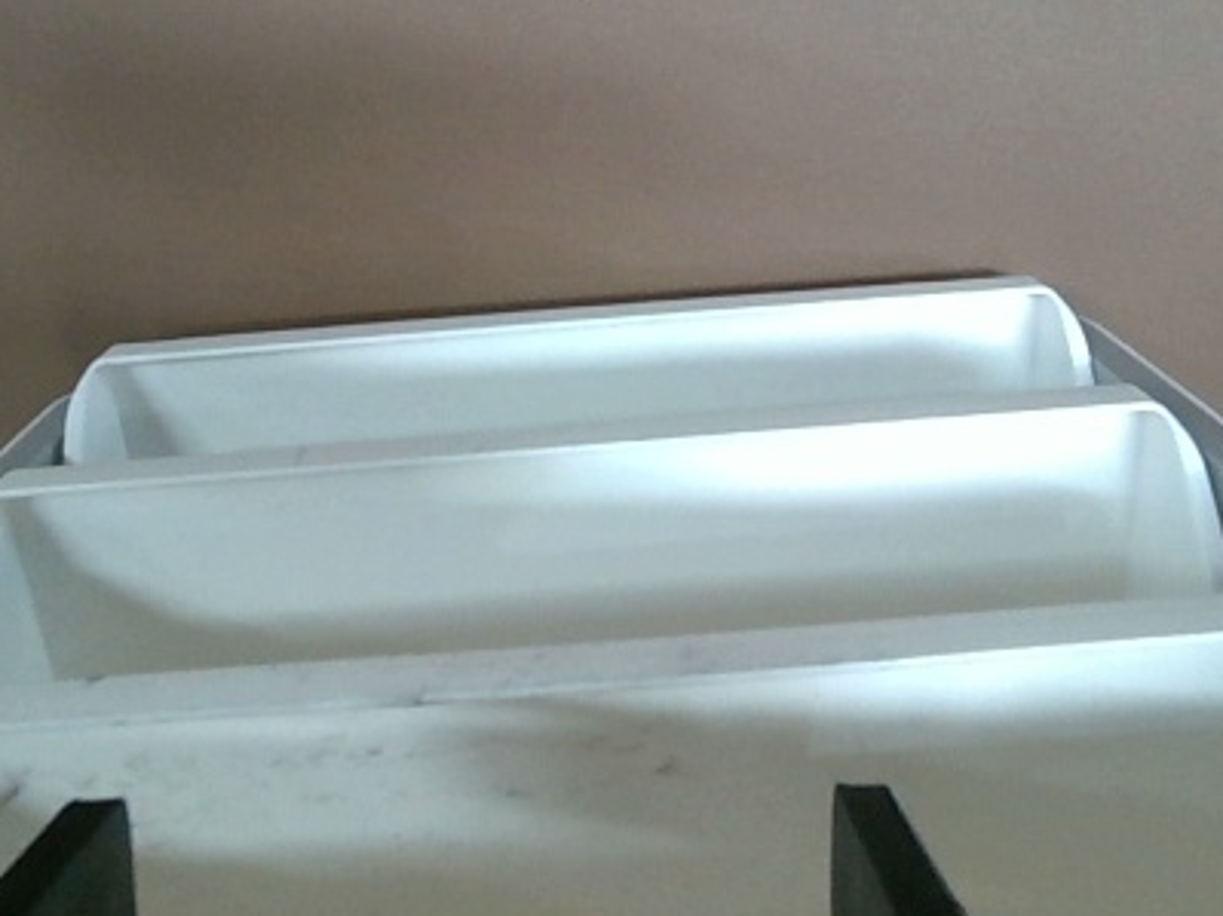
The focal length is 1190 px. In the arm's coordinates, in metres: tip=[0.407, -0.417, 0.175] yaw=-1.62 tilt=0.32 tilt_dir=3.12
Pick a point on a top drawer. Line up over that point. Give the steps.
Top drawer: at (556, 798)
Spot straight below the gripper: (489, 817)
Gap right in the picture ≈ 0.009 m
Gap up in the picture ≈ -0.022 m
Picture right, in the arm's axes = (cos(yaw), sin(yaw)) = (cos(-1.62), sin(-1.62)) = (-0.049, -0.999)
Picture up, in the arm's axes = (-sin(yaw), cos(yaw)) = (0.999, -0.049)
Move = gap right × picture right + gap up × picture up = 0.009 × (-0.049, -0.999) + (-0.022) × (0.999, -0.049) = (-0.022, -0.008) m
Target = tip + move = (0.407, -0.417) + (-0.022, -0.008) = (0.385, -0.425) m
Length of the move = √((-0.022)² + (-0.008)²) = 0.023 m
Lined up already (within 0.02 m)? 0.023 ≥ 0.02, so no
